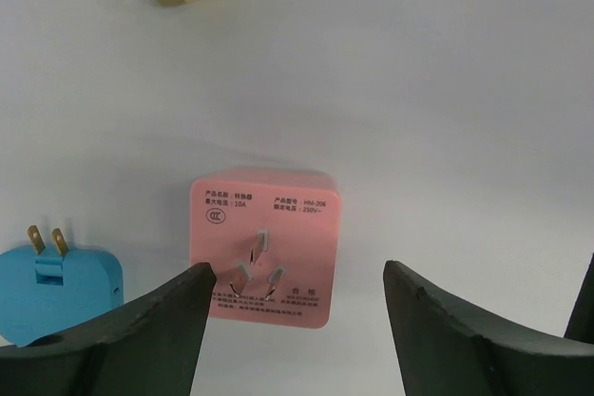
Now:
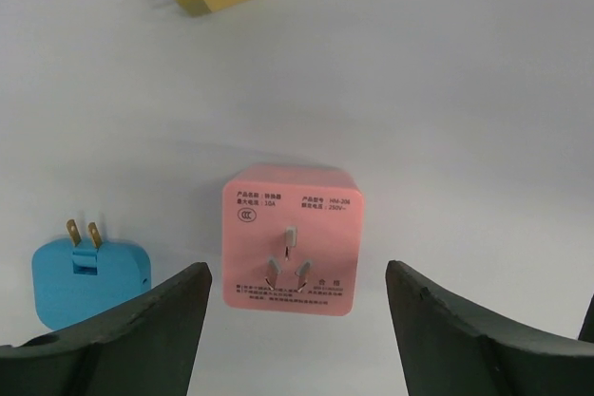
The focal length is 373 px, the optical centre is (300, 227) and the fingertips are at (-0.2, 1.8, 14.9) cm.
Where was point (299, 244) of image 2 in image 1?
[271, 248]
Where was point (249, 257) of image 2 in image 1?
[218, 262]
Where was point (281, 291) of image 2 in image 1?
[252, 299]
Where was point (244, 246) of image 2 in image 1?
[213, 250]
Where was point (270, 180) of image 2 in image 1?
[241, 180]
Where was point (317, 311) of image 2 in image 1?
[291, 322]
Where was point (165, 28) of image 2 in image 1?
[137, 19]
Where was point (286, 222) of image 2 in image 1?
[257, 225]
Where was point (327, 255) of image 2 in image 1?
[301, 261]
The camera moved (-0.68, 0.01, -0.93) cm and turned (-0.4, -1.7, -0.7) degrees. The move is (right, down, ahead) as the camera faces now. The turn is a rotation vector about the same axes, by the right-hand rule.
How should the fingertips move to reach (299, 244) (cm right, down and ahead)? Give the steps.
In image 1: (271, 248)
Lens distortion: small
Without the rotation = (271, 248) rotated by (0.4, 1.7, 0.7) degrees = (282, 245)
Shift in x = 282 - 299 = -17 px
Pixels from centre = 282 - 300 = -18 px
Depth = (focal length * move right - pixels from centre * move ahead) / shift = (373 * (-0.68) - (-18) * (-0.93)) / (-17) = (-253.64 - 16.74) / (-17) = -270.38 / (-17) = 15.9 cm
Right of the camera = (x - centre x) * depth / focal length = (299 - 300) * 15.9 / 373 = 0.0 cm
Down from the camera = (y - centre y) * depth / focal length = (244 - 227) * 15.9 / 373 = 0.7 cm
Offset = (right, down, depth) - fingertips = (0.0, 0.7, 15.9) - (-0.2, 1.8, 14.9) = (0.2, -1.1, 1.0) cm
Between the fingers? maybe
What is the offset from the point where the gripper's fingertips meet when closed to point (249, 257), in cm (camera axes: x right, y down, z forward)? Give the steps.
In image 1: (218, 262)
Lens distortion: small
Without the rotation = (218, 262) rotated by (0.4, 1.7, 0.7) degrees = (229, 258)
Shift in x = 229 - 249 = -20 px
Pixels from centre = 229 - 300 = -71 px
Depth = (focal length * move right - pixels from centre * move ahead) / shift = (373 * (-0.68) - (-71) * (-0.93)) / (-20) = (-253.64 - 66.03) / (-20) = -319.67 / (-20) = 16.0 cm
Right of the camera = (x - centre x) * depth / focal length = (249 - 300) * 16.0 / 373 = -2.2 cm
Down from the camera = (y - centre y) * depth / focal length = (257 - 227) * 16.0 / 373 = 1.3 cm
Offset = (right, down, depth) - fingertips = (-2.2, 1.3, 16.0) - (-0.2, 1.8, 14.9) = (-2.0, -0.5, 1.1) cm
Between the fingers? maybe
